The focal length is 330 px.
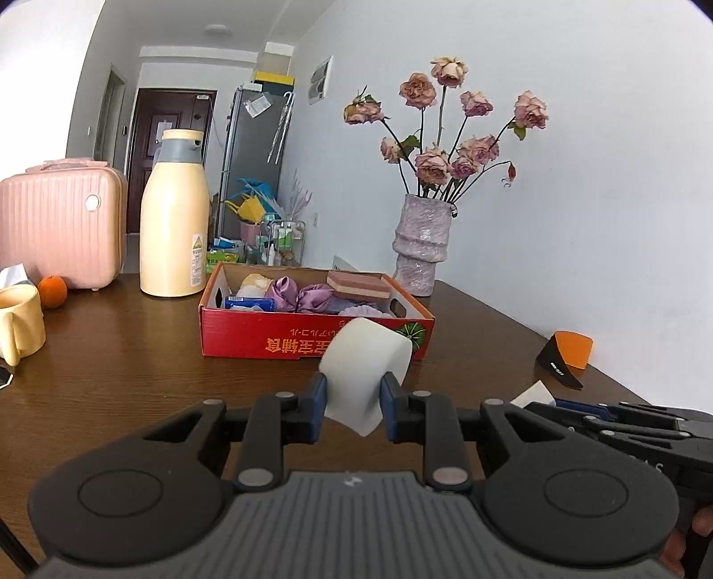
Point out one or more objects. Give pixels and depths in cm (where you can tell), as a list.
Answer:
- pink-and-brown layered sponge (359, 285): 56.6 cm
- red cardboard box (312, 341): 42.7 cm
- pink case (60, 223)
- blue packet (250, 304)
- pale yellow jug (175, 216): 50.8 cm
- orange (52, 291)

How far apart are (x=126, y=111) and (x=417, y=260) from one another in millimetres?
4445

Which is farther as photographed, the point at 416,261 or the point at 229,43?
the point at 229,43

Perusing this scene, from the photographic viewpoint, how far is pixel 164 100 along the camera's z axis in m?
3.394

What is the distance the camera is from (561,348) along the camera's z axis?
529 mm

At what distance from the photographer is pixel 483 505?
50mm

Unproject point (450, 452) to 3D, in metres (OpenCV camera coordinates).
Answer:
(0.022, 0.035, 0.068)

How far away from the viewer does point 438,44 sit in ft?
3.067

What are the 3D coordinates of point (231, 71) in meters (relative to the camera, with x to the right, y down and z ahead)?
(-1.691, -3.128, 3.581)

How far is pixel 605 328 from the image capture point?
0.538 m

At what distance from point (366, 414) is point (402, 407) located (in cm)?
4.1

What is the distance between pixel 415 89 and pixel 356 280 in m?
0.380

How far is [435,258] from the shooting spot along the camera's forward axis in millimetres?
758

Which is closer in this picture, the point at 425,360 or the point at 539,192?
the point at 425,360

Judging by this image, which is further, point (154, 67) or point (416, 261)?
point (154, 67)

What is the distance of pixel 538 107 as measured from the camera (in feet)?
1.658

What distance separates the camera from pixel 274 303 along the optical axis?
0.479 m

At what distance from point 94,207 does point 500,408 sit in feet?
2.103
